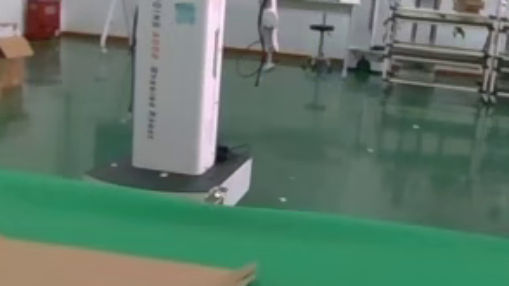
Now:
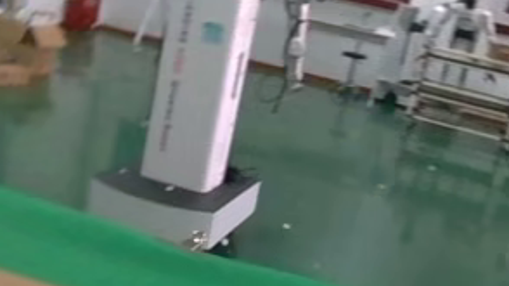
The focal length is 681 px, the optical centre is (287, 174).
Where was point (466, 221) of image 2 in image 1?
[457, 172]
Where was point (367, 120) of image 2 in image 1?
[344, 90]
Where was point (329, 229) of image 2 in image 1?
[325, 198]
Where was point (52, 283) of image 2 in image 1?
[86, 247]
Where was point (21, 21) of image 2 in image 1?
out of view
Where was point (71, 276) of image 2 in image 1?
[103, 239]
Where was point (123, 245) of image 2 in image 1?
[147, 206]
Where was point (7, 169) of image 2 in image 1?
out of view
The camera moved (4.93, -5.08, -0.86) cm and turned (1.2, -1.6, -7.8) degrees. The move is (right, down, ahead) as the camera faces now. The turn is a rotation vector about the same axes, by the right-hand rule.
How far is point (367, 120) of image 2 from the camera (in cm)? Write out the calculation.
Same point in image 1: (344, 90)
Lens distortion: small
With the camera's turn undone = (344, 90) rotated by (-1.2, 1.6, 7.8) degrees = (373, 114)
Shift in x = 373 - 367 = 6 px, too small to triangulate
Estimated depth ~ 606.3 cm
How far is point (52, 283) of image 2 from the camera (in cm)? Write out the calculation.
Same point in image 1: (86, 247)
Lens distortion: small
With the camera's turn undone = (86, 247) rotated by (-1.2, 1.6, 7.8) degrees = (97, 234)
Shift in y = 234 - 283 = -49 px
Pixels from centre = 234 - 174 = 60 px
Depth = (focal length * move down - pixels from centre * move ahead) / shift = (681 * (-5.08) - 60 * (-0.86)) / (-49) = (-3459.48 - (-51.6)) / (-49) = -3407.88 / (-49) = 69.5 cm
